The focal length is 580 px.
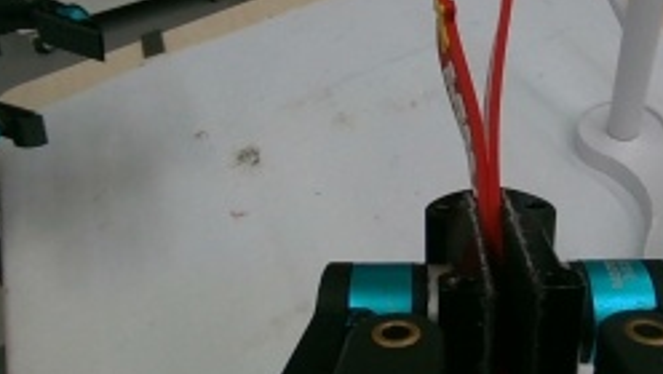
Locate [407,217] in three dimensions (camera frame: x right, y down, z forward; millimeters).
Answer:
(48, 19, 356)

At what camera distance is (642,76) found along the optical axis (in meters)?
0.31

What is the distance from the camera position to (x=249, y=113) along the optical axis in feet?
1.53

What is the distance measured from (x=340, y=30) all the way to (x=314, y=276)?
0.27 m

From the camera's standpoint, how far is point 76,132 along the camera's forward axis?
0.50 m

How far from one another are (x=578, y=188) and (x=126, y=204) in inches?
11.87

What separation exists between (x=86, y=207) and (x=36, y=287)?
67 mm

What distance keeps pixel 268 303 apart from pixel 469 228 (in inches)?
10.15

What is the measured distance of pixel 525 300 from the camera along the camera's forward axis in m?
0.08

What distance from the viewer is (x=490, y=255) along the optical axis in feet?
0.31

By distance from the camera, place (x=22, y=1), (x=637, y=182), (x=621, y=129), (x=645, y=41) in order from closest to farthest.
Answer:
(x=645, y=41)
(x=637, y=182)
(x=621, y=129)
(x=22, y=1)

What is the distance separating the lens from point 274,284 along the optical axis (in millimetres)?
345

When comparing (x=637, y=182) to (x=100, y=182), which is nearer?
(x=637, y=182)

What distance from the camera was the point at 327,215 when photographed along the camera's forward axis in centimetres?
37.4

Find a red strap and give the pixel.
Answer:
(471, 60)

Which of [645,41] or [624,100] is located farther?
[624,100]

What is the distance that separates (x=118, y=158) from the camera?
464 mm

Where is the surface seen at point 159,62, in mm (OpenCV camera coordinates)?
(-149, -109, 549)
